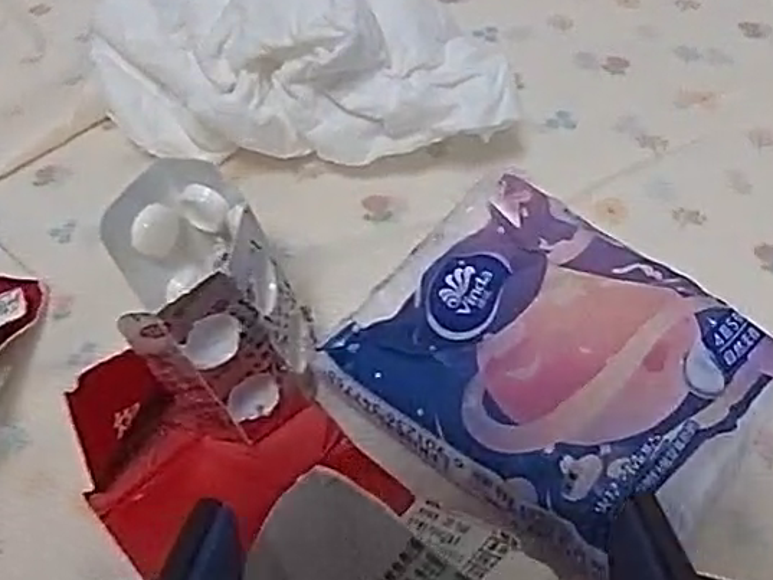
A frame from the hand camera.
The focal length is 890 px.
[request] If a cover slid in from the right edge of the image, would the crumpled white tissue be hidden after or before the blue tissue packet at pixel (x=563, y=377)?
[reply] after
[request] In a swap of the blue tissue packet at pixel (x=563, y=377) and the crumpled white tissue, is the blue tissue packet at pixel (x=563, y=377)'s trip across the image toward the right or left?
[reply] left
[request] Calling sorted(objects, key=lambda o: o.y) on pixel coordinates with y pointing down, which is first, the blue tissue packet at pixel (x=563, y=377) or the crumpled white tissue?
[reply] the crumpled white tissue
